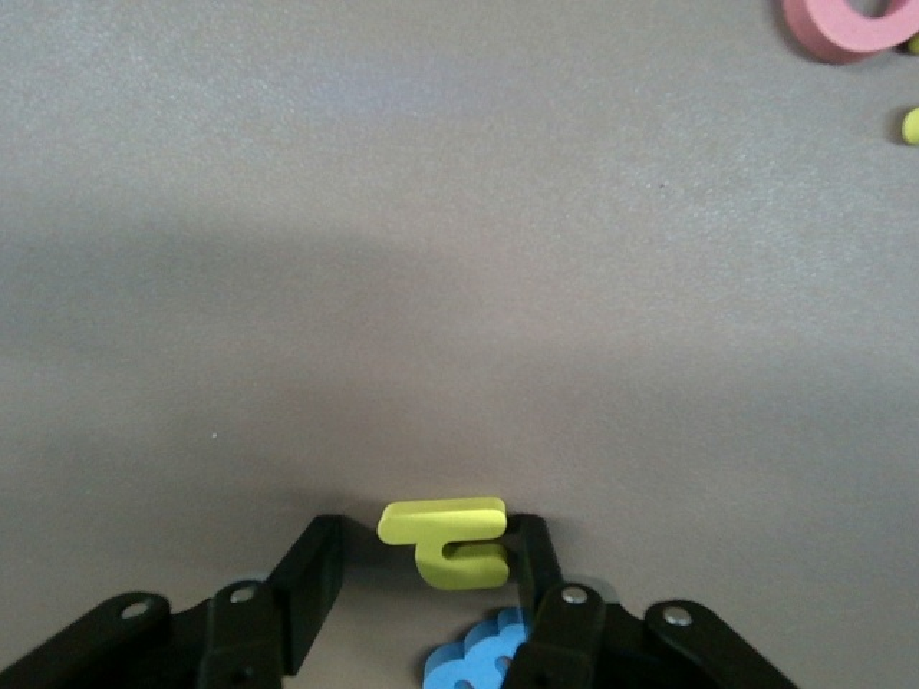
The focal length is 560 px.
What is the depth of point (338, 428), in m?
0.146
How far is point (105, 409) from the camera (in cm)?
14.4
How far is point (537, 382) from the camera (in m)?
0.144
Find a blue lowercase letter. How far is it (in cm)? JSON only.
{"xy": [480, 653], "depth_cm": 15.1}
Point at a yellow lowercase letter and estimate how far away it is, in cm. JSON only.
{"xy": [447, 543], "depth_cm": 14.7}
